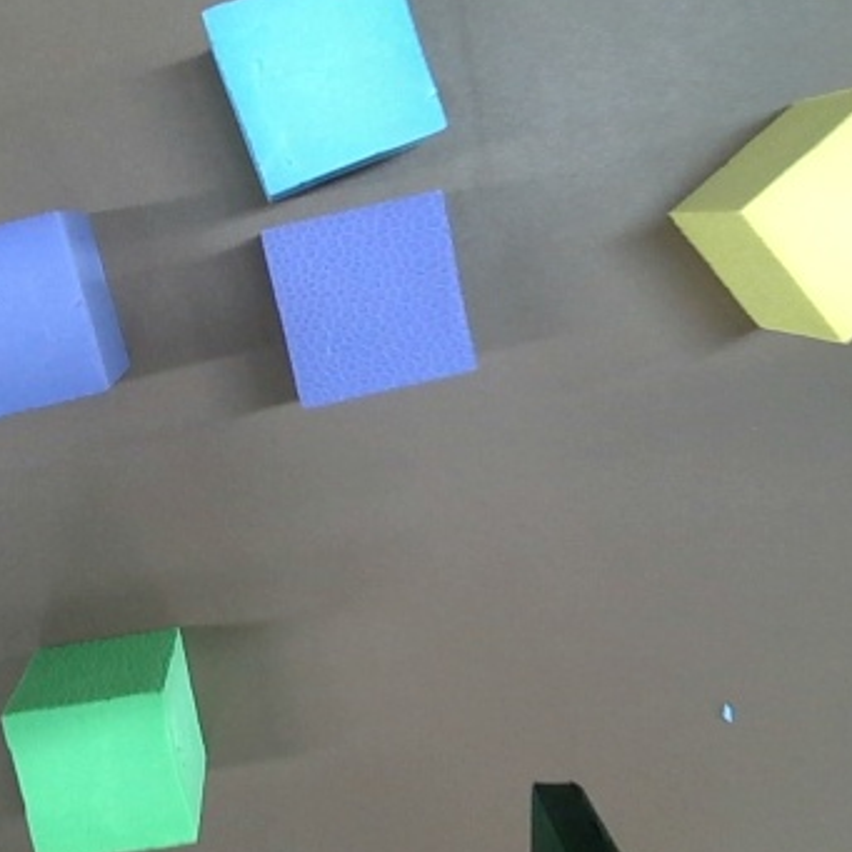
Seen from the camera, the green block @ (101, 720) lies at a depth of 34.3 centimetres.
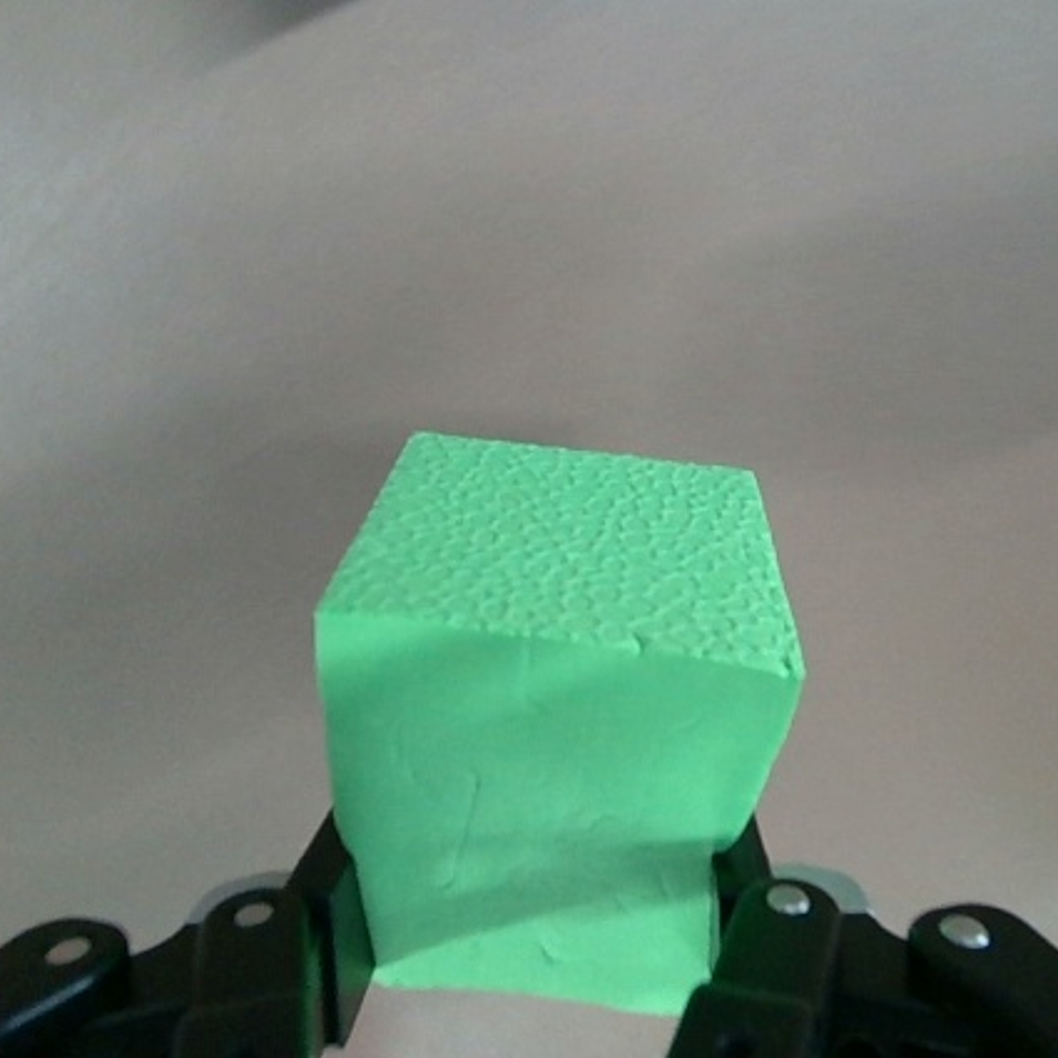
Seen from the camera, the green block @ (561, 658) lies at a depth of 11.2 centimetres.
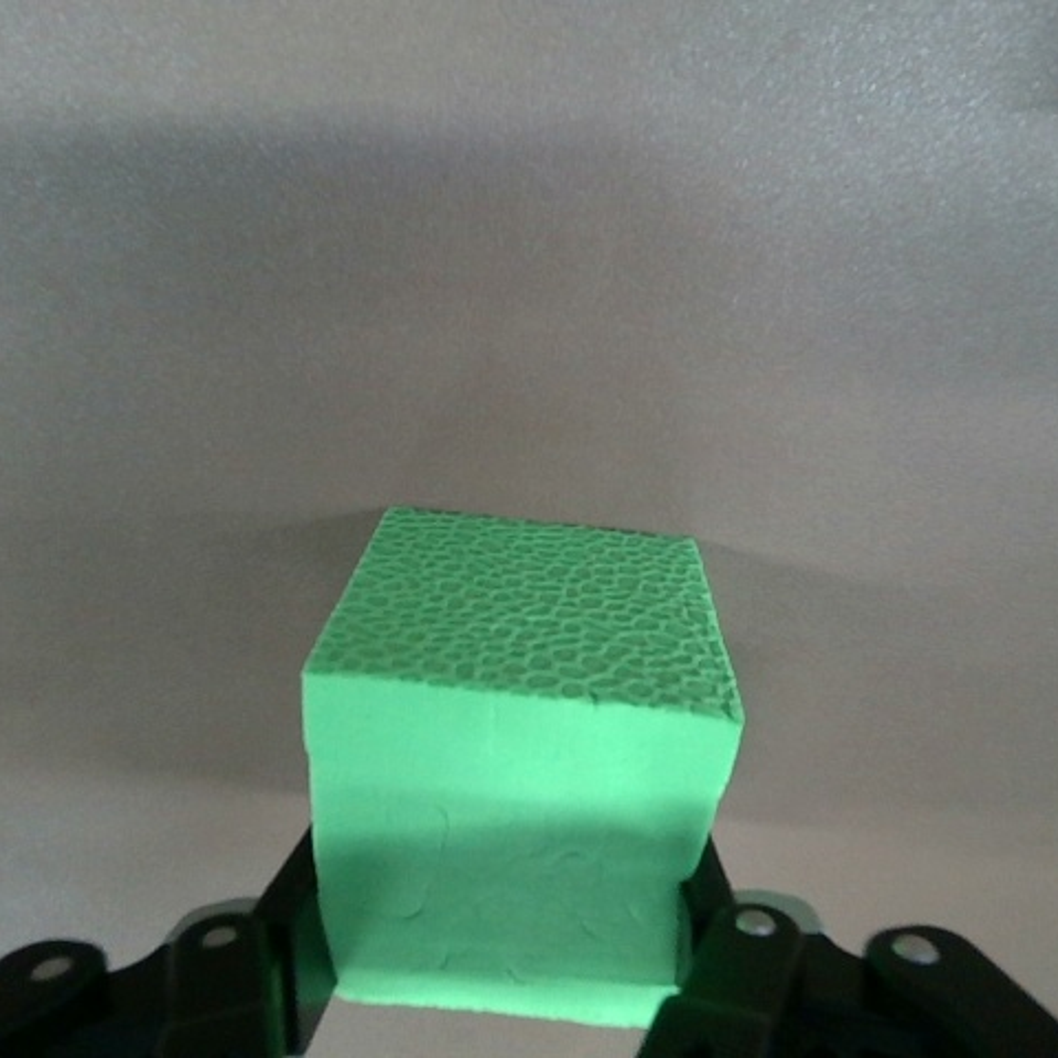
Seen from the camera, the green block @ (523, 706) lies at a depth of 11.3 centimetres.
